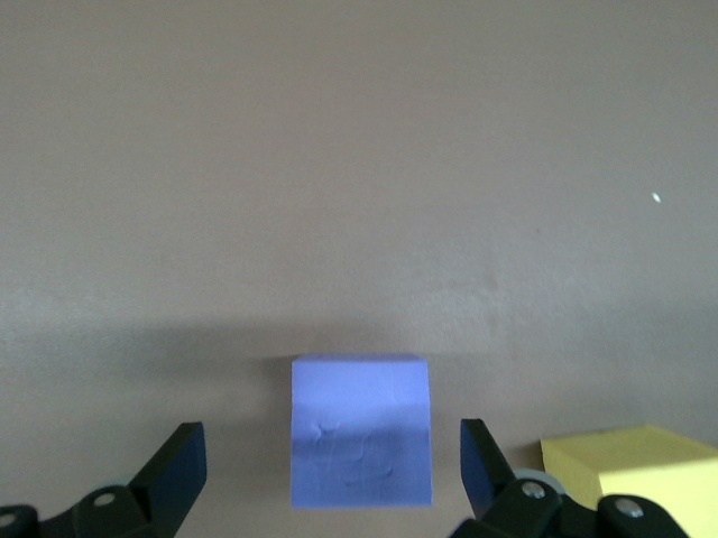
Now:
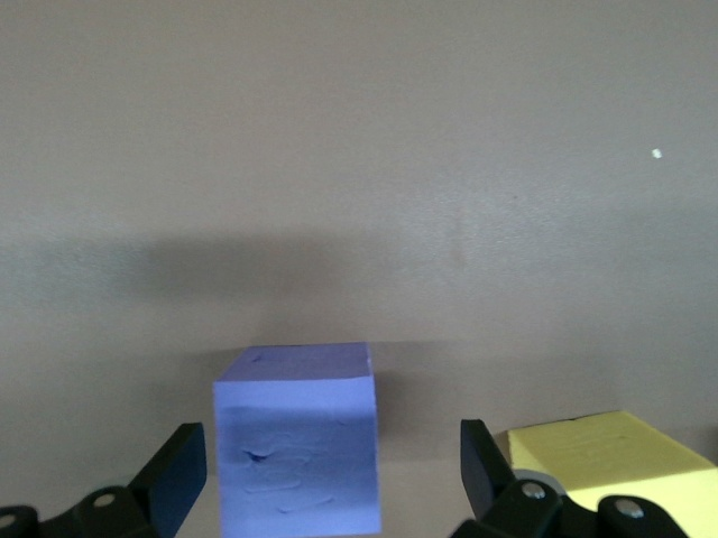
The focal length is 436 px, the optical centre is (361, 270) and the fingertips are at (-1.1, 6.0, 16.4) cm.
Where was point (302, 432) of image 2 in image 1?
[365, 409]
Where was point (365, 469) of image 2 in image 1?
[420, 445]
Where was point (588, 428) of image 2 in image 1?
[615, 436]
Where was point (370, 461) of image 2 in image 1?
[425, 438]
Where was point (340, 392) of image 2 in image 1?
[399, 373]
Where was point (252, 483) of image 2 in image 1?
[321, 455]
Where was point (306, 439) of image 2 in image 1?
[368, 416]
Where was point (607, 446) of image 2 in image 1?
[633, 448]
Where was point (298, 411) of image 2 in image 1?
[363, 391]
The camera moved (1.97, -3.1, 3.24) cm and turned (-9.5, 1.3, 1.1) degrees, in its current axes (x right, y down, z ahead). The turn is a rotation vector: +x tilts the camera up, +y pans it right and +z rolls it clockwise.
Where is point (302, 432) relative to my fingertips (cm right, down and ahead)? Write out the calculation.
Same point in image 1: (365, 409)
Lens distortion: small
Corrected for the turn = (365, 409) rotated by (9.5, -1.3, -1.1) degrees = (357, 333)
Parallax in y = 333 - 432 = -99 px
Pixels from centre = 333 - 270 = 63 px
Depth = (focal length * move down - pixels from centre * move ahead) / parallax = (436 * (-3.1) - 63 * 3.24) / (-99) = (-1351.6 - 204.12) / (-99) = -1555.72 / (-99) = 15.7 cm
Right of the camera = (x - centre x) * depth / focal length = (302 - 361) * 15.7 / 436 = -2.1 cm
Down from the camera = (y - centre y) * depth / focal length = (432 - 270) * 15.7 / 436 = 5.8 cm
Offset = (right, down, depth) - fingertips = (-2.1, 5.8, 15.7) - (-1.1, 6.0, 16.4) = (-1.0, -0.2, -0.7) cm
Between the fingers? yes
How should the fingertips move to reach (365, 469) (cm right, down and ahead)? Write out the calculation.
Same point in image 1: (420, 445)
Lens distortion: small
Corrected for the turn = (420, 445) rotated by (9.5, -1.3, -1.1) degrees = (410, 364)
Parallax in y = 364 - 469 = -105 px
Pixels from centre = 364 - 270 = 94 px
Depth = (focal length * move down - pixels from centre * move ahead) / parallax = (436 * (-3.1) - 94 * 3.24) / (-105) = (-1351.6 - 304.56) / (-105) = -1656.16 / (-105) = 15.8 cm
Right of the camera = (x - centre x) * depth / focal length = (365 - 361) * 15.8 / 436 = 0.1 cm
Down from the camera = (y - centre y) * depth / focal length = (469 - 270) * 15.8 / 436 = 7.2 cm
Offset = (right, down, depth) - fingertips = (0.1, 7.2, 15.8) - (-1.1, 6.0, 16.4) = (1.2, 1.2, -0.6) cm
Between the fingers? maybe
